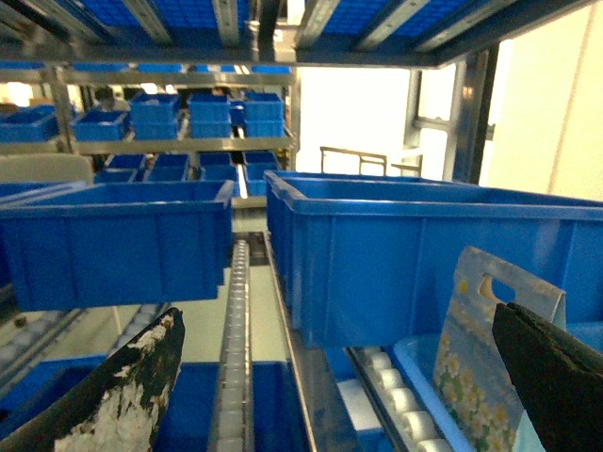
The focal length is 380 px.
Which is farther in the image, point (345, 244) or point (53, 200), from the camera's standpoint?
point (53, 200)

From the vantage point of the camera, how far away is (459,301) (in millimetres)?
340

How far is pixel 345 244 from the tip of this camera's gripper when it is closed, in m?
0.31

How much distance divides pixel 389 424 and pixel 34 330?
0.51 m

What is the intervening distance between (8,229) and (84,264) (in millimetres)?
112

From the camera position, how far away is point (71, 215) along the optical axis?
56.4 centimetres

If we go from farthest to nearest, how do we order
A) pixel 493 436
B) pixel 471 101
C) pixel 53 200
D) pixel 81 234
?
pixel 471 101, pixel 53 200, pixel 81 234, pixel 493 436

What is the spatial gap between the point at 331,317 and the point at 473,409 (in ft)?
0.56

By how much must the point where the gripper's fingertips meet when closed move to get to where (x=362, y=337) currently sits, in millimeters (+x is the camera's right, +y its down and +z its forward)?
(49, 98, 338)

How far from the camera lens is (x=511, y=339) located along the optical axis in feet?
0.31

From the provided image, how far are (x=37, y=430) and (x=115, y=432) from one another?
0.01m

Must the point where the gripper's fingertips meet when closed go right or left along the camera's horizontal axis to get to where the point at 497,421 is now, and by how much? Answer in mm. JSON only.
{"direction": "right", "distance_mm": 126}

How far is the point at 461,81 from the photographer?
0.91 m

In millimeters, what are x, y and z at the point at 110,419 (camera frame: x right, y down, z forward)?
(-37, 34, 68)

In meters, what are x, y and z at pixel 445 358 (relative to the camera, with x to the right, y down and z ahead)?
(0.123, 0.116, 0.352)

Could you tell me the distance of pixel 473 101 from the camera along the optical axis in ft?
2.90

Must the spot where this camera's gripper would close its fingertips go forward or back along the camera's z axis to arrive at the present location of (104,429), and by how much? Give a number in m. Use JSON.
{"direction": "back", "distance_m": 0.034}

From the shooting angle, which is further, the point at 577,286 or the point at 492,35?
the point at 492,35

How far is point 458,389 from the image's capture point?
0.33 m

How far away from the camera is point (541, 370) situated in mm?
83

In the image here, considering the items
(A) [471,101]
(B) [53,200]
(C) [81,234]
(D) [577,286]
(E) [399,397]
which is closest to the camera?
(E) [399,397]

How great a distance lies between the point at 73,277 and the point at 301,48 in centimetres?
69.7

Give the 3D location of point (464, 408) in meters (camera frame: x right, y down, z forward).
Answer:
(0.126, 0.146, 0.314)

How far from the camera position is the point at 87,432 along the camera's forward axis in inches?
2.45

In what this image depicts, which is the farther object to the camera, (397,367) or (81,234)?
(81,234)

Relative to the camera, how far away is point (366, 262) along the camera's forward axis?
1.362 feet

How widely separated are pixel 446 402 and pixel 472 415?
41 millimetres
